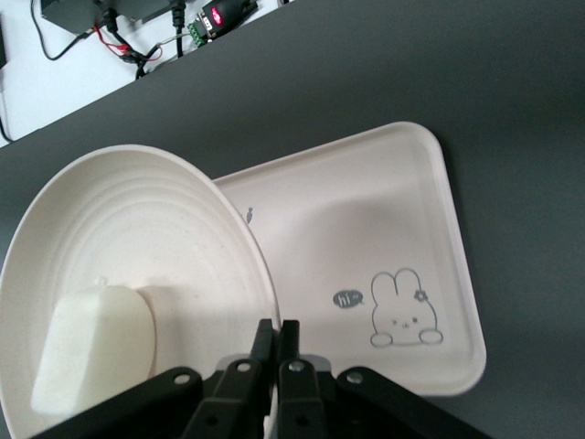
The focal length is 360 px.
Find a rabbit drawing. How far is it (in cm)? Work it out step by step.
Pixel: (399, 312)
Edges: (402, 268), (407, 345)
Apparent size = sqrt((407 - 402)**2 + (345 - 268)**2) = 77 px
True size ~ 6.2 cm
Depth = focal length * true size / apparent size = 360 * 6.2 / 77 = 29.0 cm
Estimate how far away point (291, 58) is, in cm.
35.2
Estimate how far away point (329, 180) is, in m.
0.323
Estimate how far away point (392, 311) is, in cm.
29.1
